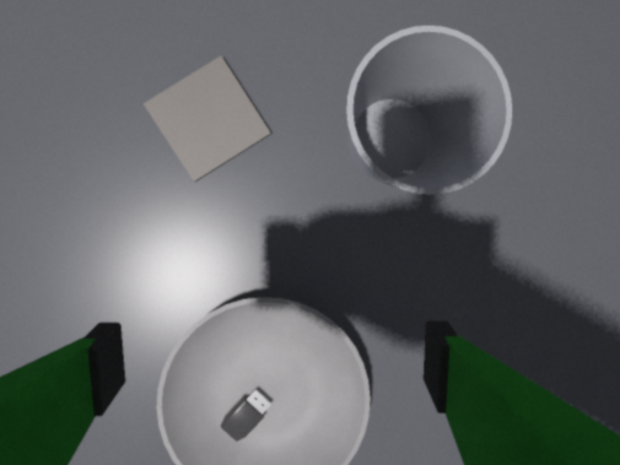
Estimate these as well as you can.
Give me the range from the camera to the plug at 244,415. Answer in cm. 35.1 centimetres
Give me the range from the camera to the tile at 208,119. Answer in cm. 35.3 centimetres
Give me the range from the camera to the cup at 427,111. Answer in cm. 35.4 centimetres
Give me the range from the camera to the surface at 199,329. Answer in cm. 33.6 centimetres
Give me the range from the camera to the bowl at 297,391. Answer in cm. 36.3 centimetres
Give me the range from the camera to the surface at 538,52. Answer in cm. 37.2 centimetres
